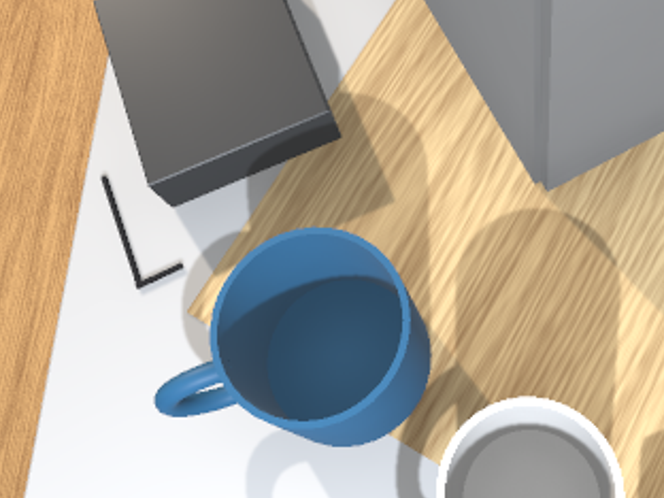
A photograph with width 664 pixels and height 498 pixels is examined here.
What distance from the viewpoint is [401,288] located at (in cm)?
36.4

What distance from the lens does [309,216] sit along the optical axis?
0.465m

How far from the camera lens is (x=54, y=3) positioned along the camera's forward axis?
5.561ft

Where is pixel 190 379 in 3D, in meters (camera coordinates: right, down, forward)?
(-0.057, 0.053, 0.380)

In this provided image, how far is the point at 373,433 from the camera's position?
15.97 inches

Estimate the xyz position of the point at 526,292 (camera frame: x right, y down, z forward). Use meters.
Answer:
(0.094, 0.021, 0.429)

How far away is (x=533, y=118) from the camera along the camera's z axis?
0.373m

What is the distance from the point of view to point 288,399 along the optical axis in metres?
0.436

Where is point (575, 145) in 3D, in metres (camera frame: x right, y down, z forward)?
(0.112, -0.047, 0.402)

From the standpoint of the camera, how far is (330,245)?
0.393m

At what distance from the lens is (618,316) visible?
0.416 meters

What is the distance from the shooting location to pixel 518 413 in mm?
351
